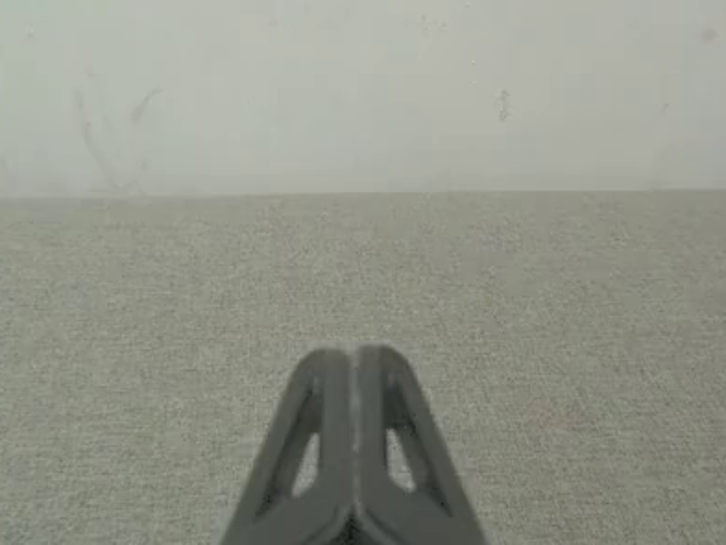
Point (677, 80) appears at a camera distance of 590 mm.
Point (191, 80) appears at a camera distance of 580 mm.
The distance between the camera and point (636, 39) comes out to 576 mm.
The depth at point (318, 56) is 573 mm.
The depth at point (508, 172) is 622 mm.
The estimated depth of point (680, 215) from the camera is 436 mm.
The straight-line distance between point (549, 91) and point (680, 215) is 183 mm.
